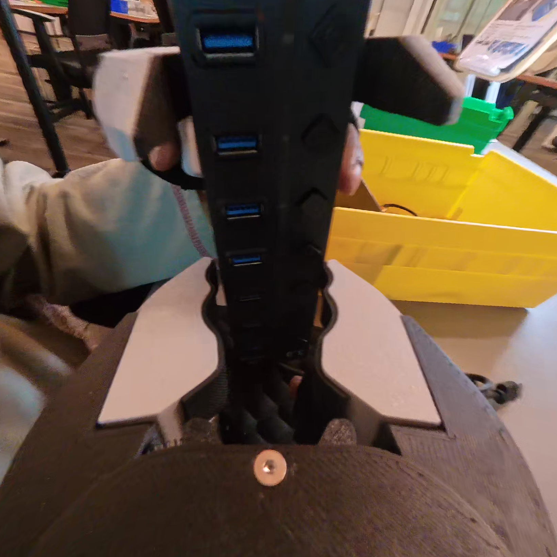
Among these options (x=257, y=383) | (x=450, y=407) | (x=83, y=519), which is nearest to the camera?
(x=83, y=519)

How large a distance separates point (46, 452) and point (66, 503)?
0.012 metres

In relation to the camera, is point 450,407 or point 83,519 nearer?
point 83,519

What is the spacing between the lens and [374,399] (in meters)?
0.067

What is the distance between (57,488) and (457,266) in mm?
277

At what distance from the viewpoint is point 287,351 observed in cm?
16.0

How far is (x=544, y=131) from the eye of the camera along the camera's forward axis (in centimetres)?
390.7

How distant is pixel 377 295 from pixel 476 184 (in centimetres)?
40.2

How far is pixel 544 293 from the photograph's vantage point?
0.935 ft

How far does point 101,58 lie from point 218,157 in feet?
0.120

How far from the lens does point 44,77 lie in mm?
2386

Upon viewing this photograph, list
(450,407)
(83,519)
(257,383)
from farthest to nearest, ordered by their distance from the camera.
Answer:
(257,383), (450,407), (83,519)

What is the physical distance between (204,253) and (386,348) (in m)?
0.191

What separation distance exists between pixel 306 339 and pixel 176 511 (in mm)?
116

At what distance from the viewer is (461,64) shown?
2.888 feet

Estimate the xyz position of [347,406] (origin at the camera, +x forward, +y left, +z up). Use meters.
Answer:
(0.068, -0.017, -0.031)

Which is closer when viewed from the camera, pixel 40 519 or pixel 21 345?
pixel 40 519

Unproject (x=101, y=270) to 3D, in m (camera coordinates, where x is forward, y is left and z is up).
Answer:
(0.245, 0.161, 0.007)

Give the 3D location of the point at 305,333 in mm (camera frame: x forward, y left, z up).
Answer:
(150, -15, -30)

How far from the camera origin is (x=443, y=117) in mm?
62

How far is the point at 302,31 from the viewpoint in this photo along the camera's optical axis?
65 millimetres

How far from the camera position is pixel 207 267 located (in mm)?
115
